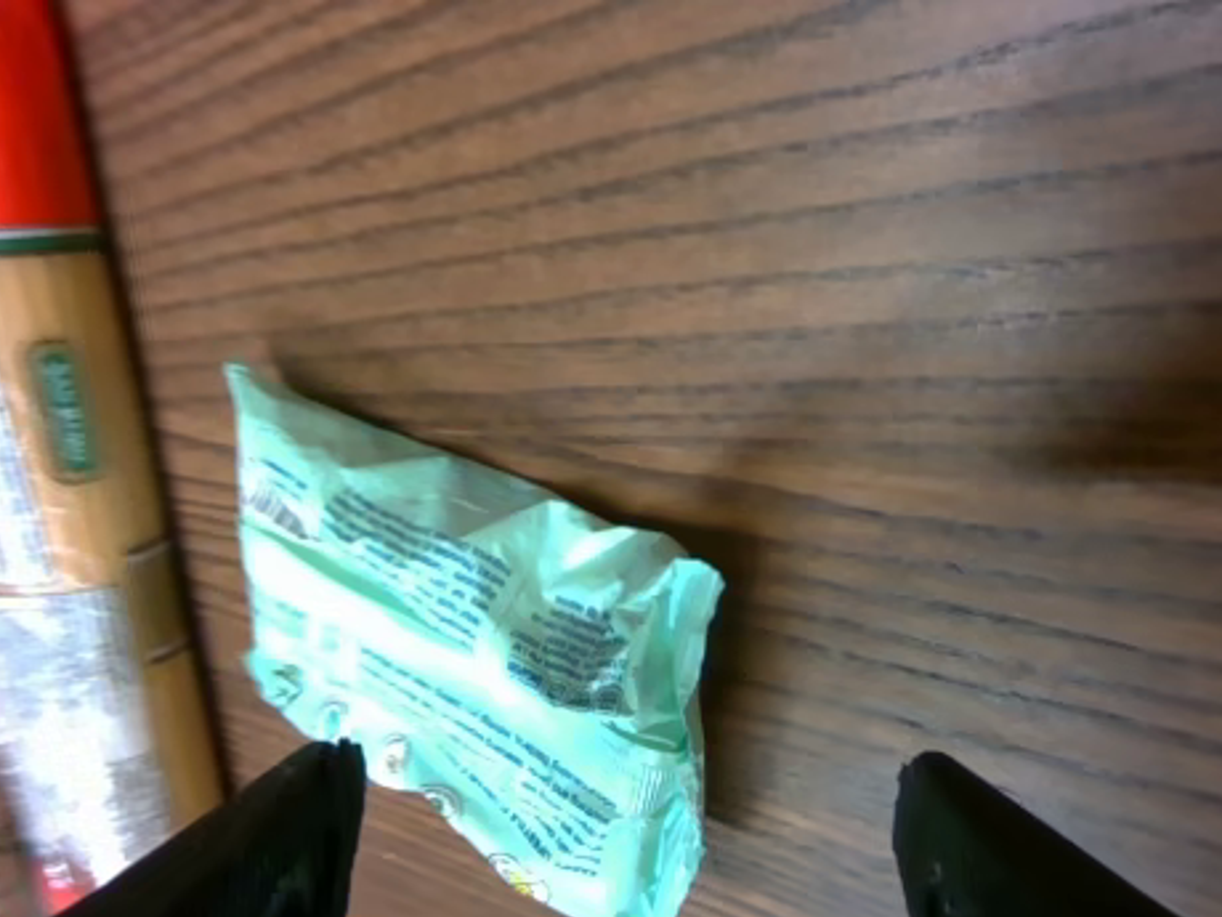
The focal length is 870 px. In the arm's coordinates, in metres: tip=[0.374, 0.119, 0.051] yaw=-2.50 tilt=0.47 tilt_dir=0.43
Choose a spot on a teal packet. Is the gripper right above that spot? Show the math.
Teal packet: pixel (482, 623)
Spot straight below the gripper: (789, 578)
Gap right in the image ~ -0.046 m
Gap up in the image ~ -0.008 m
Image right, in the arm's axes = (cos(yaw), sin(yaw)) = (cos(-2.50), sin(-2.50)) = (-0.801, -0.598)
Image up, in the arm's axes = (-sin(yaw), cos(yaw)) = (0.598, -0.801)
Move = gap right * image right + gap up * image up = -0.046 * (-0.801, -0.598) + (-0.008) * (0.598, -0.801) = (0.032, 0.034) m
New position = tip + move = (0.374, 0.119) + (0.032, 0.034) = (0.406, 0.153) m
Length of the move = sqrt(0.032**2 + 0.034**2) = 0.047 m
Lined up (within 0.02 m)? 0.047 >= 0.02, so no
